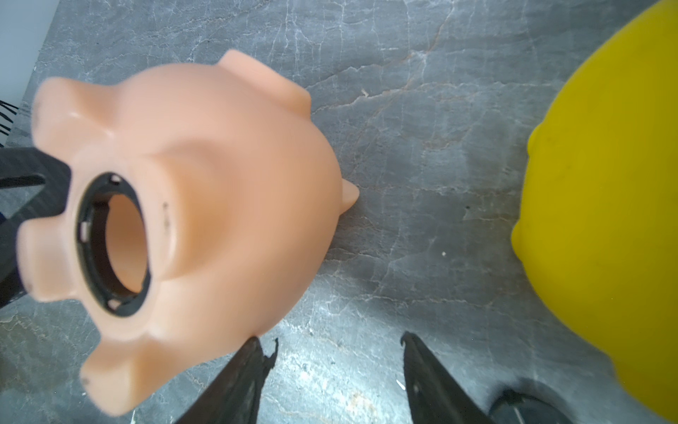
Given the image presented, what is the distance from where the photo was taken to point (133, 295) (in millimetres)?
80

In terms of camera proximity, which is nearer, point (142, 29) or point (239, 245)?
point (239, 245)

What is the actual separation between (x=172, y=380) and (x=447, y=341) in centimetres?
19.4

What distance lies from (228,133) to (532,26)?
0.174 meters

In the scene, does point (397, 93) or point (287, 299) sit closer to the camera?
point (287, 299)

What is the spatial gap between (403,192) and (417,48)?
87 millimetres

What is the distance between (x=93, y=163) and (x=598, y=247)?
0.147 m

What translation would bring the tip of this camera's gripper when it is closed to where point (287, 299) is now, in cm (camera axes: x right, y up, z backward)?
(-1.6, 2.1, 0.9)

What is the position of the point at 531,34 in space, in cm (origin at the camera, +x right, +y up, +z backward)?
(11.2, 9.2, -13.2)

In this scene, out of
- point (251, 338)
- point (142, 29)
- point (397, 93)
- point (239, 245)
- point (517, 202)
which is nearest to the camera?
point (239, 245)

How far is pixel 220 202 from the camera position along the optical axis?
0.061 metres

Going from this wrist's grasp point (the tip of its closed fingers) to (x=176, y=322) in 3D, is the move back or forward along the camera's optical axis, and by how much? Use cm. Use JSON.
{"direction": "back", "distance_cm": 2.7}

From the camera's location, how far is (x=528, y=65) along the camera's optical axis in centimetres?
13.1

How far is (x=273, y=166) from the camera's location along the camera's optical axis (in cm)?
7.2

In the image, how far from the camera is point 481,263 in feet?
0.416

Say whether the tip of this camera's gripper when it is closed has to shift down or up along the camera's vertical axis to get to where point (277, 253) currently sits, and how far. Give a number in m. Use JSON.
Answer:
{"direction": "up", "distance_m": 0.038}

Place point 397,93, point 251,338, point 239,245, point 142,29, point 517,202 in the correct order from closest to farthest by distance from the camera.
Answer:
point 239,245
point 251,338
point 517,202
point 397,93
point 142,29

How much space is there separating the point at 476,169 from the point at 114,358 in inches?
6.74

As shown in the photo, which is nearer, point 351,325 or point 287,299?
point 287,299

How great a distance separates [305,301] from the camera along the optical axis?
15.3 centimetres

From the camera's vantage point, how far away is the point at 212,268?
0.064 meters

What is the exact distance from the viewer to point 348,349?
14.2 cm

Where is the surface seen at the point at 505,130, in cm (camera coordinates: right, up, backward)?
(9.6, 4.1, -13.1)

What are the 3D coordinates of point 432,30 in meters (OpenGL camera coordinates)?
(0.064, 0.106, -0.149)

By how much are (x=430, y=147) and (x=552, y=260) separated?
8.4 centimetres

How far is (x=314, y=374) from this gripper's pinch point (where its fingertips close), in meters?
0.068

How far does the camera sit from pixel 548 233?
0.248ft
